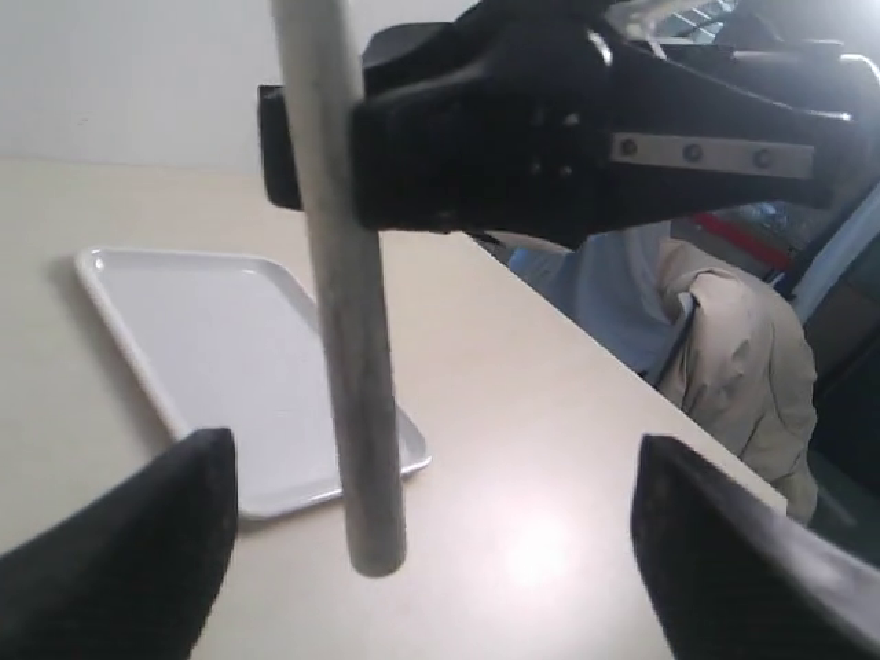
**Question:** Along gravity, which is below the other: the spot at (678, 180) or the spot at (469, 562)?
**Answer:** It's the spot at (469, 562).

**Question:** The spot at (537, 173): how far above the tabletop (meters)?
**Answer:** It's 0.287 meters up.

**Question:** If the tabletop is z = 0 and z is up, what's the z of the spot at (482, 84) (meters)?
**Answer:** Its height is 0.296 meters.

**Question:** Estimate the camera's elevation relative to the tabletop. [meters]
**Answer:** It's 0.309 meters up.

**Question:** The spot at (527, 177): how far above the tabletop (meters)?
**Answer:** Its height is 0.286 meters.

